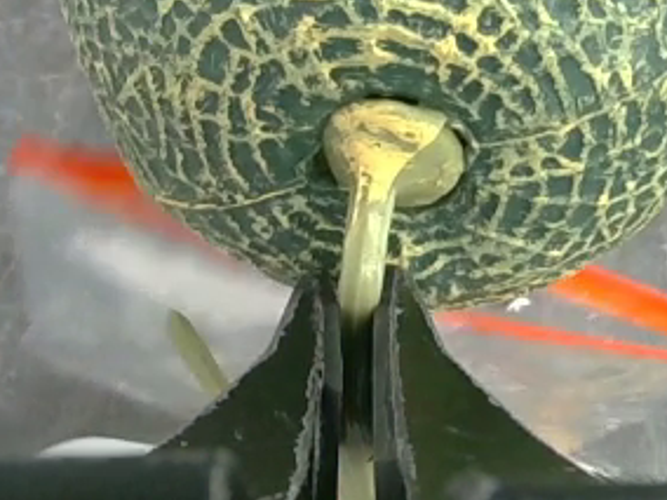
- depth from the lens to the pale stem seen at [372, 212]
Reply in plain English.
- Depth: 4.9 inches.
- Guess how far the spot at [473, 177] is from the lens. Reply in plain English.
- The spot at [473, 177] sits about 5.1 inches away.
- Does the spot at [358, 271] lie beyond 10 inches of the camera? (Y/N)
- N
